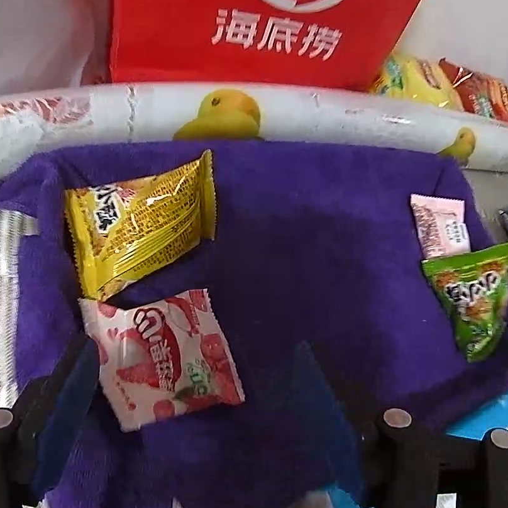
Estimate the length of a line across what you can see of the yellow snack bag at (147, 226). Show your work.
Real size ≈ 4.8 cm
Edges: (134, 179), (159, 268)
Size in the image = √((159 - 134)² + (268 - 179)²) = 92 px
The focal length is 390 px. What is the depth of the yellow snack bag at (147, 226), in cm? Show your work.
Distance = focal length · real size / size in the image = 390 · 4.8 / 92 = 20.3 cm
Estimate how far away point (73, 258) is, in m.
0.20
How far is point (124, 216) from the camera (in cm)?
18.7
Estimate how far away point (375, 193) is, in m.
0.29
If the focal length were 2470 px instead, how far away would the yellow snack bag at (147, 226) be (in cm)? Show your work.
Distance = focal length · real size / size in the image = 2470 · 4.8 / 92 = 128.9 cm
